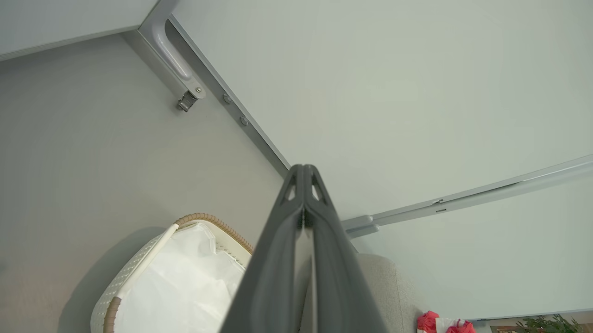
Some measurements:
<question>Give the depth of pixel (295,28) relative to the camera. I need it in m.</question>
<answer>About 0.591m.</answer>
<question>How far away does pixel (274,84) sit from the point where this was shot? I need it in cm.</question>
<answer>About 69.7cm.</answer>
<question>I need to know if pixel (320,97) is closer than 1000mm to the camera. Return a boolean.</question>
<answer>True</answer>
